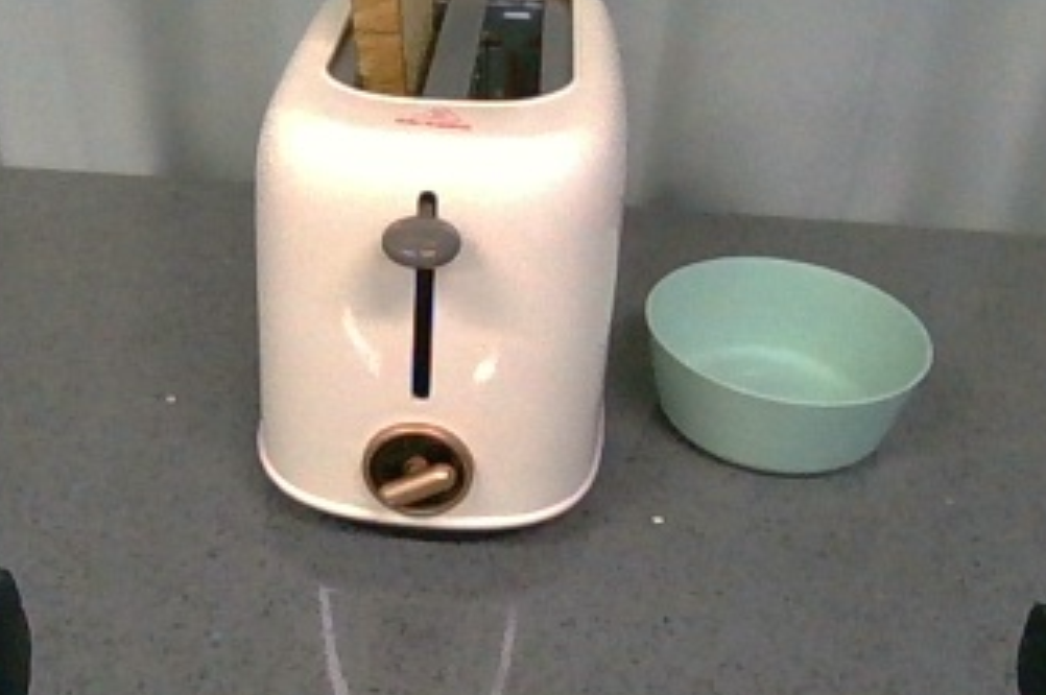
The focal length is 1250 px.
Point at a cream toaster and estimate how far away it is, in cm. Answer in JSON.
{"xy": [443, 223], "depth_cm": 38.4}
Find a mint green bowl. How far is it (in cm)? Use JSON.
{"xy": [790, 364], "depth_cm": 58.6}
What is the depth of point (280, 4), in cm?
68.6
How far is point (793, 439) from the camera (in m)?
0.50
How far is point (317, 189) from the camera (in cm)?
40.3
